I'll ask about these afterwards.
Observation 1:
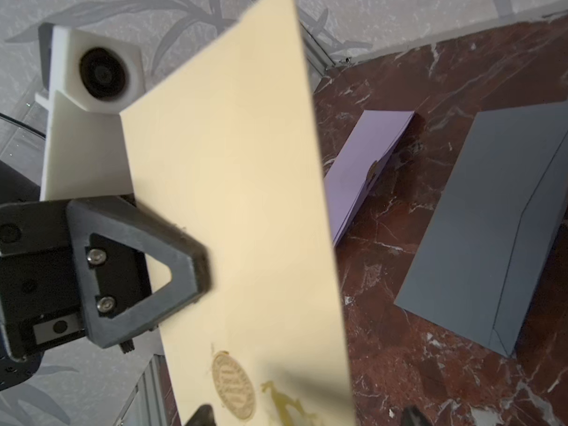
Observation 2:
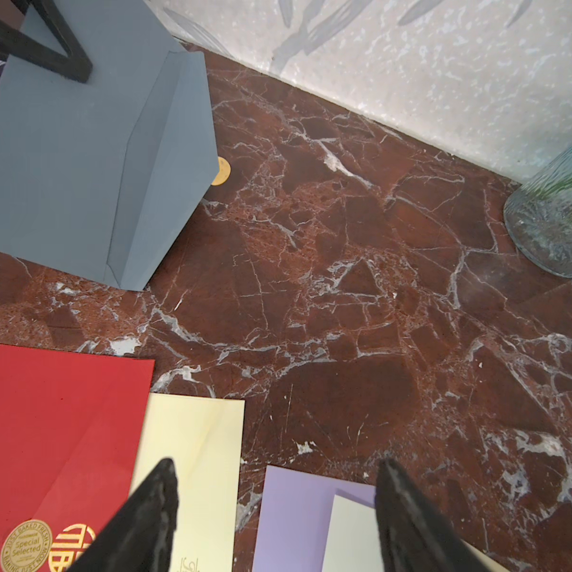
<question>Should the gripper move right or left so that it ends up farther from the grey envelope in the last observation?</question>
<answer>right</answer>
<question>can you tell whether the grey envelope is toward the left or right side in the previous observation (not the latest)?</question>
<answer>right</answer>
